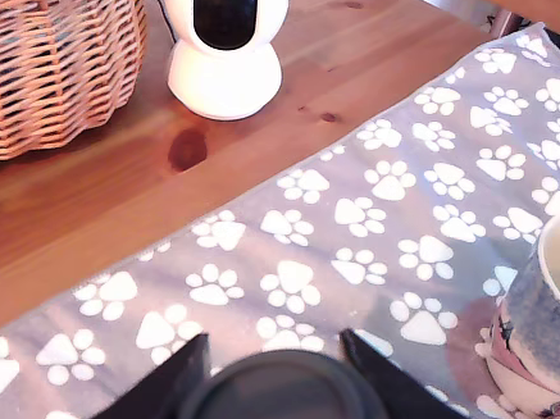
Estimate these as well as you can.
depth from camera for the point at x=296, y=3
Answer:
Approx. 54.4 centimetres
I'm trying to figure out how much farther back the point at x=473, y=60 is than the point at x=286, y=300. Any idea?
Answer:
Approx. 16.8 centimetres
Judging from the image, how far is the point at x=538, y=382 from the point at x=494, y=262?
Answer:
Approx. 9.5 centimetres
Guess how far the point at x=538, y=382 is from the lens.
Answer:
Approx. 27.2 centimetres
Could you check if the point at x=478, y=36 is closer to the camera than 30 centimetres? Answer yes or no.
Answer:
No
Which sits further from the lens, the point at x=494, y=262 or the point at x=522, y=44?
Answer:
The point at x=522, y=44
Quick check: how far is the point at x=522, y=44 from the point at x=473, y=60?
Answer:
Approx. 6.7 centimetres
